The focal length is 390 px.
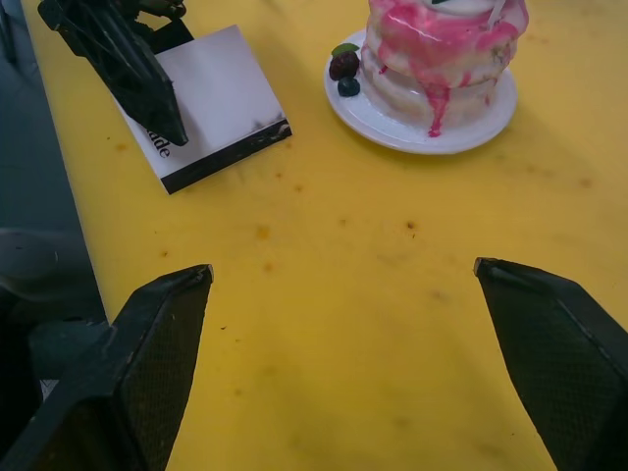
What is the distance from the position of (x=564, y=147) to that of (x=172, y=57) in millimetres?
244

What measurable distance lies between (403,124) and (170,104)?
0.130 meters

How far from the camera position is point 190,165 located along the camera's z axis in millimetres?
218

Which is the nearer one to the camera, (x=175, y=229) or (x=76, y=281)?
(x=175, y=229)

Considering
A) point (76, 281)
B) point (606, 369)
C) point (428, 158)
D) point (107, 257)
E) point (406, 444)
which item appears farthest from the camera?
point (76, 281)

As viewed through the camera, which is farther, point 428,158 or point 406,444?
point 428,158

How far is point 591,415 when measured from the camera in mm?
63

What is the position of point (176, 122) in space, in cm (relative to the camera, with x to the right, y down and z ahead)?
(-7.0, -5.7, 19.0)

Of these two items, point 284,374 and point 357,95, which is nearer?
point 284,374

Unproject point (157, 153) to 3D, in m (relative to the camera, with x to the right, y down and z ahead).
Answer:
(-0.089, -0.046, 0.212)

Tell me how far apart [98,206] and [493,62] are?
227mm

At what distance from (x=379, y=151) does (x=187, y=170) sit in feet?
0.379

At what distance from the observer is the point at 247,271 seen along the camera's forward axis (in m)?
0.200

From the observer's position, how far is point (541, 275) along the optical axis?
0.262 ft

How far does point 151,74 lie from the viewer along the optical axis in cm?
17.7

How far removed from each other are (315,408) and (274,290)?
0.059m

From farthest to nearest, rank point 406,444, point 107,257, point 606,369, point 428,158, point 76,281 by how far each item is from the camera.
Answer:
point 76,281, point 428,158, point 107,257, point 406,444, point 606,369

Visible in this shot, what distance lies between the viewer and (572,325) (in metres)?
0.067

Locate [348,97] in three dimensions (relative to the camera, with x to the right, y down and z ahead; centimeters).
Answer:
(2.0, -8.6, 23.9)

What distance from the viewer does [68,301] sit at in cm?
36.5

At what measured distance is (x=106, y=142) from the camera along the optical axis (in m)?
0.237

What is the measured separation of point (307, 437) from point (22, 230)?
36.5cm

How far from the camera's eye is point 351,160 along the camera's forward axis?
0.769ft
